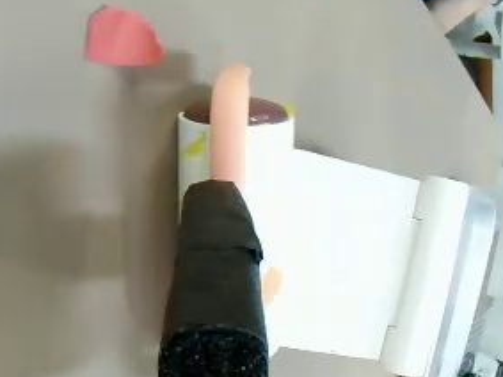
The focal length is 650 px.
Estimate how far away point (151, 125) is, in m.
0.24
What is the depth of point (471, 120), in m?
0.74
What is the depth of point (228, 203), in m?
0.16
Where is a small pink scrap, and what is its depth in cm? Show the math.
Location: (121, 38)
Edge pixels: (121, 66), (130, 11)
Size in pixels = √((130 - 121)² + (66 - 11)²) = 56 px
True size ≈ 2.0 cm
Depth = focal length × true size / size in pixels = 650 × 2.0 / 56 = 23.2 cm
